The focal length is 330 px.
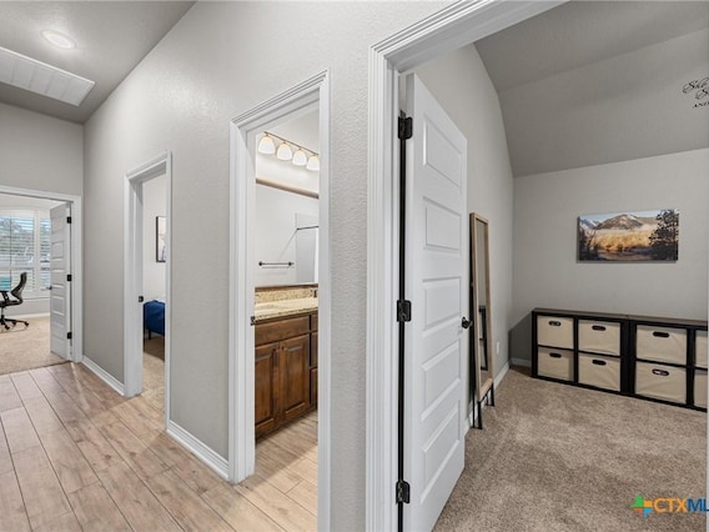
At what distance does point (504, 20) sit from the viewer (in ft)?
3.65

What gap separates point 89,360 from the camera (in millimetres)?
3649

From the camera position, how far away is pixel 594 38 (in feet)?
9.05

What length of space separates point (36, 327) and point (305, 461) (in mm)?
6667

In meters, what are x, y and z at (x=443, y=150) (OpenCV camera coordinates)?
(0.45, -0.59, 1.71)

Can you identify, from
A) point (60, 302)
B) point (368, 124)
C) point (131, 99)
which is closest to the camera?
point (368, 124)

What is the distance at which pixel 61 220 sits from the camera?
3.90 meters

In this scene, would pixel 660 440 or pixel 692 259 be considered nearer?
pixel 660 440

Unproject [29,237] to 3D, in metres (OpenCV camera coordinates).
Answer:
(-7.26, -0.62, 7.01)

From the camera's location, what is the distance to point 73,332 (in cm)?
382

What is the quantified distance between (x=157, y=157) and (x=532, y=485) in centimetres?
334

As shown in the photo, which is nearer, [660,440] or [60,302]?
[660,440]

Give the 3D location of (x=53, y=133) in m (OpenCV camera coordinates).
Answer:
(-3.54, -1.56, 3.70)

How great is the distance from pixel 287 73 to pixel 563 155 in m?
3.51

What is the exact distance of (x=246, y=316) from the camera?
1.87m

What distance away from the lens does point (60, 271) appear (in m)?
3.90

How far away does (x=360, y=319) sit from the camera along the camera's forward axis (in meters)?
1.35

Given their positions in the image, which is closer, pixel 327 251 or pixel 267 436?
pixel 327 251

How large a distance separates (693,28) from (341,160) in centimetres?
318

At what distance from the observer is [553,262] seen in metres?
4.11

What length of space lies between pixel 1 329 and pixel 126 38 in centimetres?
626

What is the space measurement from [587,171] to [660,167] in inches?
23.8

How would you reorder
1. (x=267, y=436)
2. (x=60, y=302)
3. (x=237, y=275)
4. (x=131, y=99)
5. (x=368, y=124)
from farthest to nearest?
(x=60, y=302), (x=131, y=99), (x=267, y=436), (x=237, y=275), (x=368, y=124)
